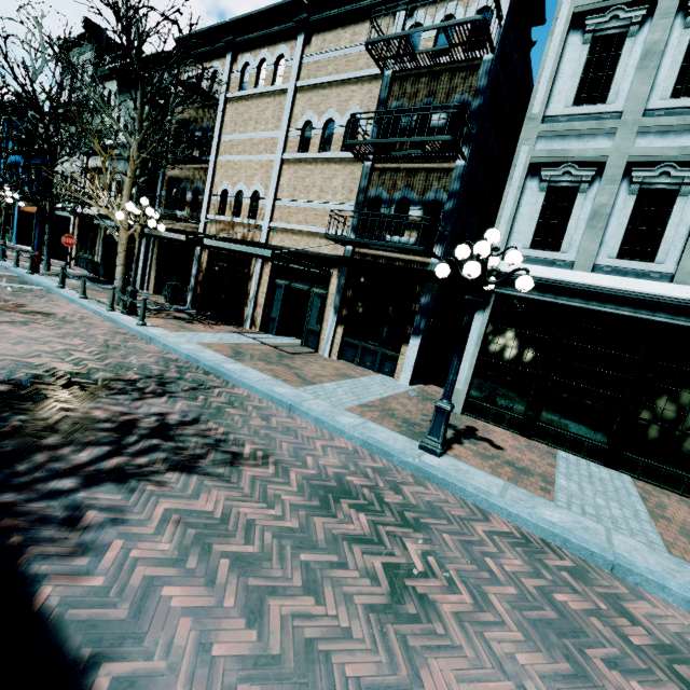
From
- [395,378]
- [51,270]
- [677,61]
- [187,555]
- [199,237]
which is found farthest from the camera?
[51,270]

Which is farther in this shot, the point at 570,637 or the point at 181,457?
the point at 181,457

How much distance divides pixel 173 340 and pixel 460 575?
28.0ft

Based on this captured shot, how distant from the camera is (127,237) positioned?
1162cm

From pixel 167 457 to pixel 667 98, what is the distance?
10.5 m

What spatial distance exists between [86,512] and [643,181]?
10.0 meters

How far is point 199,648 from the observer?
2.20 meters

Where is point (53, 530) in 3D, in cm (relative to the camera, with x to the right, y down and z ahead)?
(-236, 151, 280)

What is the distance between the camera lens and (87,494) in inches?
129

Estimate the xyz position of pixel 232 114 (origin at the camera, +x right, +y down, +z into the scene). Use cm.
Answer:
(-474, -969, 1452)

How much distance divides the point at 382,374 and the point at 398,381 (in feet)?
2.15

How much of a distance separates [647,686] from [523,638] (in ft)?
2.99

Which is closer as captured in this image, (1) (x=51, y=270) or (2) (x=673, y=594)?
(2) (x=673, y=594)

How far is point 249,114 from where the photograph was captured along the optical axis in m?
14.0

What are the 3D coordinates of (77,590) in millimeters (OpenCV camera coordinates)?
(-1846, 1690, 2377)

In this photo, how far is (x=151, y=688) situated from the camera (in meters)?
1.94

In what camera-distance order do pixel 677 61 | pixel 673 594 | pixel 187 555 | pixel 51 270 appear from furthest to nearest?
pixel 51 270, pixel 677 61, pixel 673 594, pixel 187 555

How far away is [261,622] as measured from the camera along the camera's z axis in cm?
245

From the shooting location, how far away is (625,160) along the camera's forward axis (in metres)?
6.75

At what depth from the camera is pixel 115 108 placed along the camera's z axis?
1930 centimetres

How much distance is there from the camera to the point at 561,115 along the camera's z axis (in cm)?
746

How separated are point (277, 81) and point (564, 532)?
53.7 feet

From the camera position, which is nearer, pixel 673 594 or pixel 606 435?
pixel 673 594
